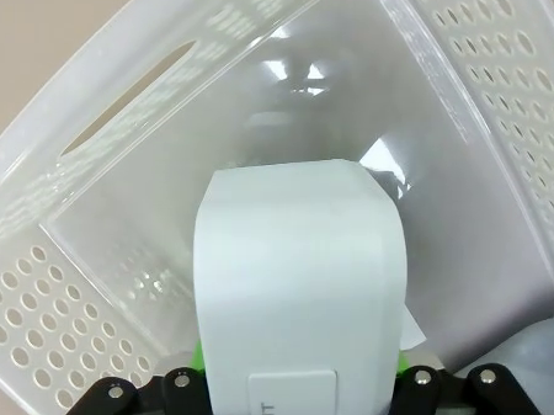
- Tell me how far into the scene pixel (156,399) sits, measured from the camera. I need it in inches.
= 4
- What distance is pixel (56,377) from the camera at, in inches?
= 6
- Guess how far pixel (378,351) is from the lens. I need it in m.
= 0.09
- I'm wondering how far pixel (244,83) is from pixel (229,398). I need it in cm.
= 12
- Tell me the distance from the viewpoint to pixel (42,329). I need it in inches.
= 6
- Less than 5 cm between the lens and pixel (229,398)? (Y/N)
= N.
